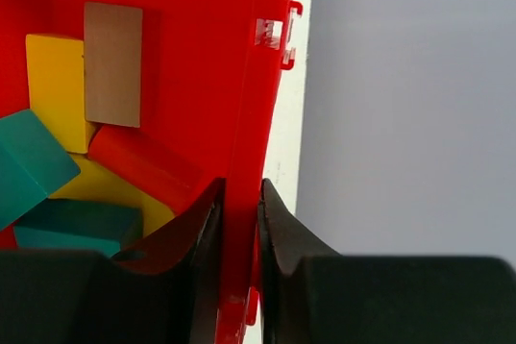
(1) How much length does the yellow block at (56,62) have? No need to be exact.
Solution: 57 mm.
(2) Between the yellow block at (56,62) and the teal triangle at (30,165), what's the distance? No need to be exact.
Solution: 51 mm.
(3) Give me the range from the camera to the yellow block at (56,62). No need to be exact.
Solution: 181 mm.
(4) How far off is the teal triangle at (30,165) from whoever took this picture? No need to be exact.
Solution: 175 mm.
